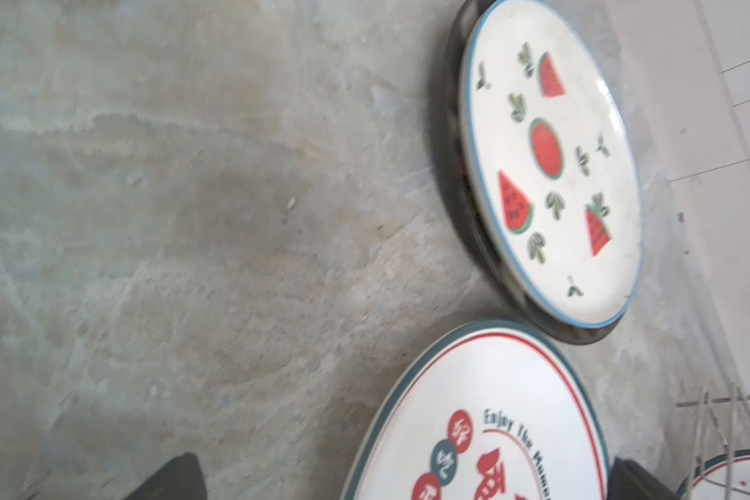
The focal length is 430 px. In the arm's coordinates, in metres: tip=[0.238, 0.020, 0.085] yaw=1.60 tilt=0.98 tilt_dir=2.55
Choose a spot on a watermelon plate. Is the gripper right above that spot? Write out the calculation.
Watermelon plate: at (552, 158)
Where the gripper would land: (248, 437)
Error right in the picture ≈ 0.187 m
Error up in the picture ≈ 0.147 m
Picture right, in the arm's axes = (cos(yaw), sin(yaw)) = (cos(1.60), sin(1.60)) = (-0.029, 1.000)
Picture up, in the arm's axes = (-sin(yaw), cos(yaw)) = (-1.000, -0.029)
Move = error right · picture right + error up · picture up = 0.187 · (-0.029, 1.000) + 0.147 · (-1.000, -0.029) = (-0.152, 0.183) m
Goal = tip + move = (0.238, 0.020) + (-0.152, 0.183) = (0.086, 0.203) m
Length of the move = √((-0.152)² + 0.183²) = 0.238 m
Lined up (within 0.02 m)? 0.238 ≥ 0.02, so no
